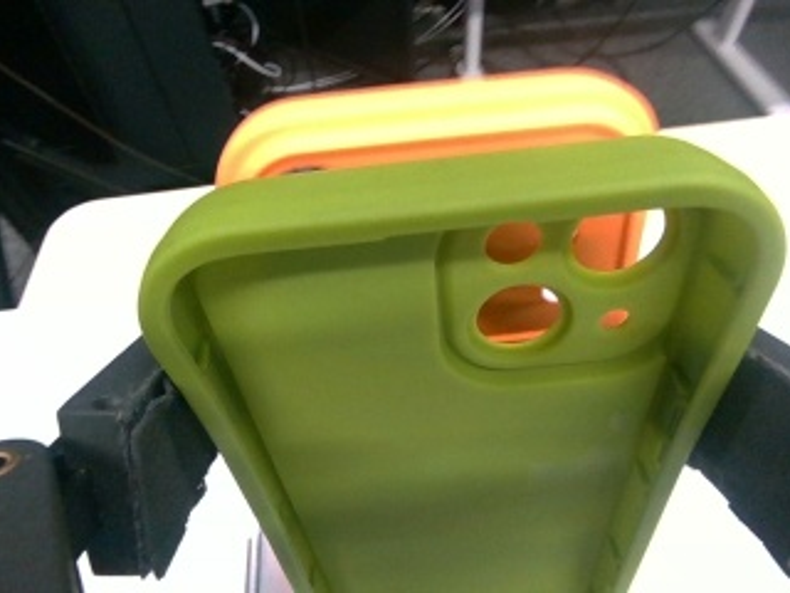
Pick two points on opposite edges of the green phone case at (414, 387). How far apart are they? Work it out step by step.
True size ≈ 7.1 cm
Edge pixels: (197, 412), (744, 351)
Size in the image = √((744 − 197)² + (412 − 351)²) = 550 px
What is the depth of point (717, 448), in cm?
8.1
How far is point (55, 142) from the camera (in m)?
1.05
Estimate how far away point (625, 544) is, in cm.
9.8
